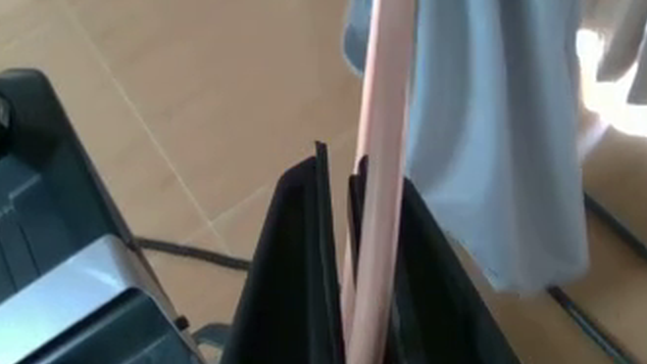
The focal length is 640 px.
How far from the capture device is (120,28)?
5.342 ft

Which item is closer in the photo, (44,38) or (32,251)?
(32,251)

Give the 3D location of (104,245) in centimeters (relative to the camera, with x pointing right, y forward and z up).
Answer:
(-15.6, 44.9, -4.6)

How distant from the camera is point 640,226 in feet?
3.567

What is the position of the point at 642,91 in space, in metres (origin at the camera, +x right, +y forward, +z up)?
(0.548, 1.136, 0.156)

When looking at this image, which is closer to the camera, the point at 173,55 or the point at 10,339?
the point at 10,339

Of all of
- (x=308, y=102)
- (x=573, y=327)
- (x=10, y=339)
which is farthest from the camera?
(x=308, y=102)

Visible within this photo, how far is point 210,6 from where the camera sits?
1.591 m

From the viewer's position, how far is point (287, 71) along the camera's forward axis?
143.7 centimetres

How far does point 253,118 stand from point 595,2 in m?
0.690

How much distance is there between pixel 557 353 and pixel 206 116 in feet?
2.811

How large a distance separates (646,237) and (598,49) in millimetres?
343

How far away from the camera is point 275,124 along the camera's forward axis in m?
1.376

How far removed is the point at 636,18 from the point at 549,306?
1.574ft

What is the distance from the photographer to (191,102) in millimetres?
1455

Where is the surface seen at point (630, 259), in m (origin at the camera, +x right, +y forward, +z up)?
(0.501, 1.067, -0.128)

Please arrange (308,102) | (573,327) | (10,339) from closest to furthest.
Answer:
(10,339) < (573,327) < (308,102)

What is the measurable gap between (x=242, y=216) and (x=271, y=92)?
0.988 feet

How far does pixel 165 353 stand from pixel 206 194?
0.906 meters

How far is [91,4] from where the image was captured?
5.578ft

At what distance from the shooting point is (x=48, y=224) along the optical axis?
0.470 metres

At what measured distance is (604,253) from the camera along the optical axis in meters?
1.082
